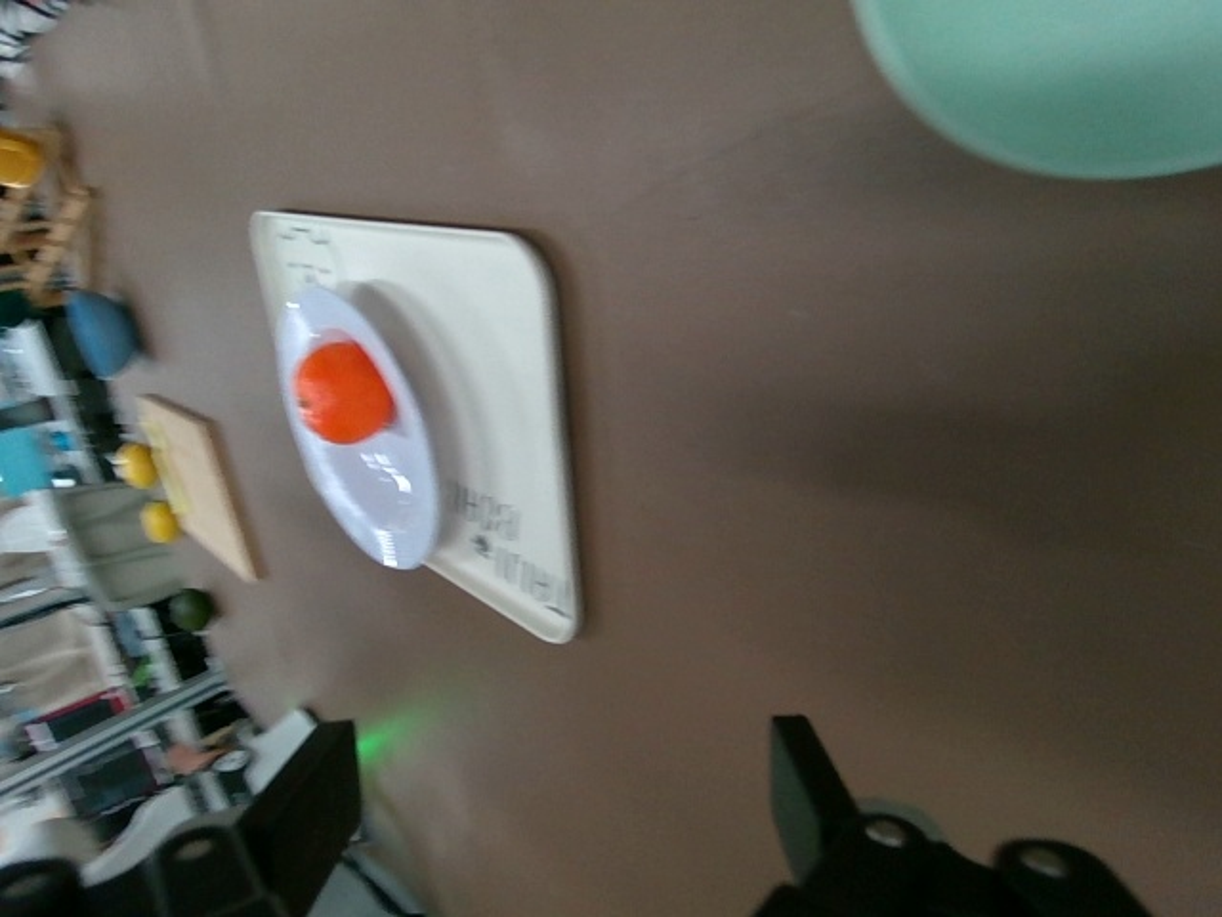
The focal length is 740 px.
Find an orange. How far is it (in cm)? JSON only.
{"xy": [344, 392], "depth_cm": 50.8}
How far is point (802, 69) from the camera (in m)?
0.260
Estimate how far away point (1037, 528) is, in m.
0.254
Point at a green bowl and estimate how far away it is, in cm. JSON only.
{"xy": [1051, 79], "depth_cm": 19.3}
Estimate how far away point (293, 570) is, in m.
0.929
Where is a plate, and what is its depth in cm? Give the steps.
Pixel: (392, 509)
Endpoints: (308, 287), (410, 569)
Size in pixels = √((410 - 308)² + (569 - 287)²) = 300 px
Physical size ≈ 23.3 cm
Depth = focal length · physical size / size in pixels = 740 · 23.3 / 300 = 57.5 cm
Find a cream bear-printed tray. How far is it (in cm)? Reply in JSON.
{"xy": [497, 363], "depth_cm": 45.0}
